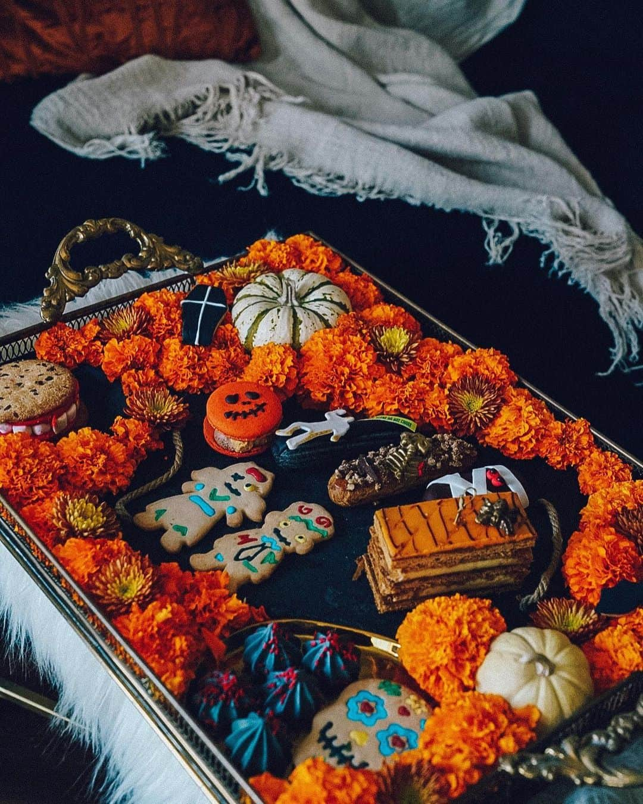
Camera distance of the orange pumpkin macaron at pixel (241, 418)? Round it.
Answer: Maybe 40 inches.
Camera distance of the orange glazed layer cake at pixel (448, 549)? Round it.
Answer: Maybe 36 inches.
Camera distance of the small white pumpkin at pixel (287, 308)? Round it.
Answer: Maybe 43 inches.
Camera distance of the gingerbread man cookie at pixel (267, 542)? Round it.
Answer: Maybe 38 inches.
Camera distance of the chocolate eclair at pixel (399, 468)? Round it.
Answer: Maybe 39 inches.
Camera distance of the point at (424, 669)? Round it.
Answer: Maybe 35 inches.
